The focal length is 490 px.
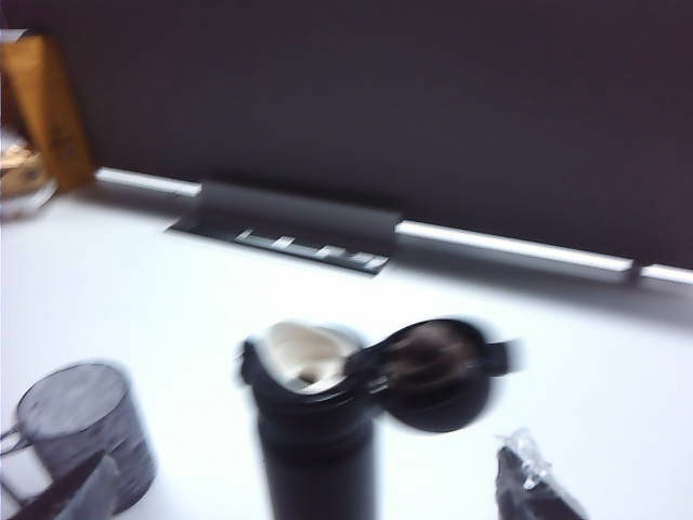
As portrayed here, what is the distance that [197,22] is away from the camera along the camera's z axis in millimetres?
735

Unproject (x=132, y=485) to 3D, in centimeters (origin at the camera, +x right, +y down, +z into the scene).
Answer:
(-17.1, 17.7, 38.4)

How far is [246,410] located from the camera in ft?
1.550

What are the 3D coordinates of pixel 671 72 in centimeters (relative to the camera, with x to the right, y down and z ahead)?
(33.8, -19.7, 52.2)

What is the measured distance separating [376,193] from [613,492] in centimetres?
48.9

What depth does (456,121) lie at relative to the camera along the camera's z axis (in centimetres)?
64.4

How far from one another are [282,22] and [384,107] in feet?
0.602

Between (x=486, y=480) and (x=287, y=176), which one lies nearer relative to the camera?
(x=486, y=480)

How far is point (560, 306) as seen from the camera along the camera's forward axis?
60.6 cm

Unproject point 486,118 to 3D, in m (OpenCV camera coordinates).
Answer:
(0.170, -0.177, 0.626)

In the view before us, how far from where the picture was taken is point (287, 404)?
211 millimetres

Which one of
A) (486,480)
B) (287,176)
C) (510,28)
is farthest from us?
(287,176)

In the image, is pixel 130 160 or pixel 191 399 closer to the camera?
pixel 191 399

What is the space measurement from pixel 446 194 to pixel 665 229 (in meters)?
0.271

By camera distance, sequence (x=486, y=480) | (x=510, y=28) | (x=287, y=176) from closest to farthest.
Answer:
1. (x=486, y=480)
2. (x=510, y=28)
3. (x=287, y=176)

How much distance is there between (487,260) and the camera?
0.702m

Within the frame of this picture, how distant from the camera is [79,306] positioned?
62.9 centimetres

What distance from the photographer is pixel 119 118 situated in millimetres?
905

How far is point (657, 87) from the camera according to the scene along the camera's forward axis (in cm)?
53.4

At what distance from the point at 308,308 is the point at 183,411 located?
19.5 centimetres

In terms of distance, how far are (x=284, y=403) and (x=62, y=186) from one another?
3.081ft

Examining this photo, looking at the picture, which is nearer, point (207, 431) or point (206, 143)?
point (207, 431)

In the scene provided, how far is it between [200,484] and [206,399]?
0.315ft
